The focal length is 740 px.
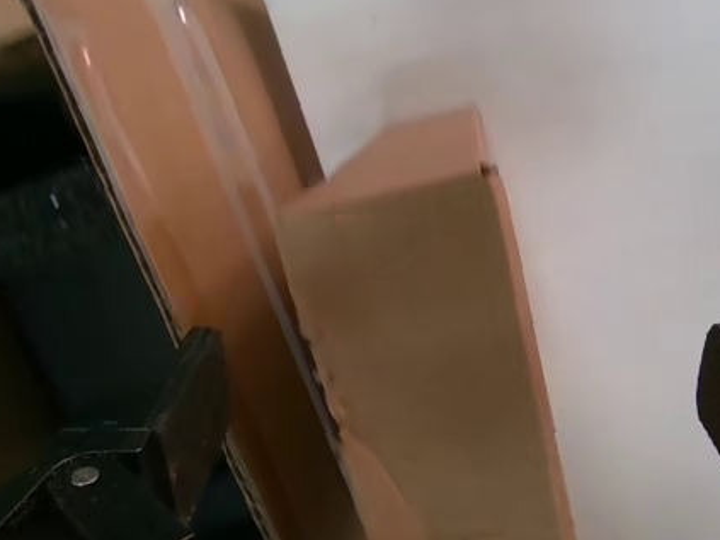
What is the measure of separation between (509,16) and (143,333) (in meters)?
0.33

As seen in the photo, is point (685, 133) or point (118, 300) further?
point (118, 300)

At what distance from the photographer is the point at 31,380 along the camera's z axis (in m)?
0.55

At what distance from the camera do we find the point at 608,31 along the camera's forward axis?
35.9cm

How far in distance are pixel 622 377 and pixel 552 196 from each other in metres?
0.12

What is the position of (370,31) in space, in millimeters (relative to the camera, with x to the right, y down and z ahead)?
(6, -116, 369)

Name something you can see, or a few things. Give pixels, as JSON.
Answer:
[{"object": "small cardboard box", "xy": [433, 367]}]

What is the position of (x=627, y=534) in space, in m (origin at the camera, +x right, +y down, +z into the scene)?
(0.169, 0.167, 0.451)

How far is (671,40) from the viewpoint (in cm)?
35.7

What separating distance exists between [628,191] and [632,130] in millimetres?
32

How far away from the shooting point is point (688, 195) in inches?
14.94

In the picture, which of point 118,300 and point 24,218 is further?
point 118,300

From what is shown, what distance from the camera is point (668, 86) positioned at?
364mm

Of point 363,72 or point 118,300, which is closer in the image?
point 363,72

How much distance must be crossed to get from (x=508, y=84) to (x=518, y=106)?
12 millimetres

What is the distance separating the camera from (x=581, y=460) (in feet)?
1.43

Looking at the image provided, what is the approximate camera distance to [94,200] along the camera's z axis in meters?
0.39

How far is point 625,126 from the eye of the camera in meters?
0.37
